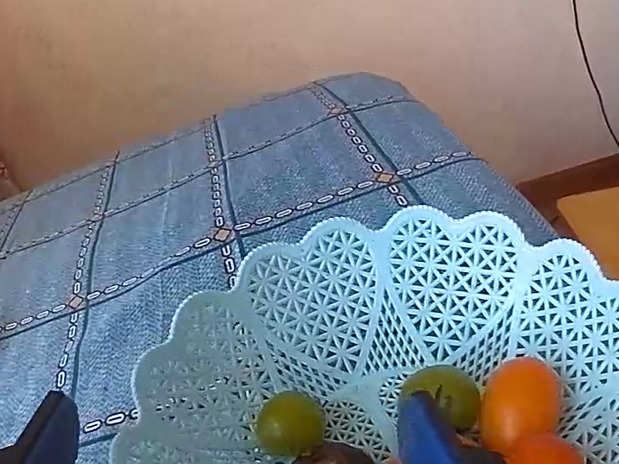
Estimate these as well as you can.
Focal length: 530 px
If you packed items into a bag while scanning the picture left to right, would the green tomato at (290, 423) go in after the orange fruit at (520, 404)?
no
With the camera looking straight north, which compass direction, west or east, leads from the orange fruit at (520, 404) toward the green tomato at (290, 423)?
west
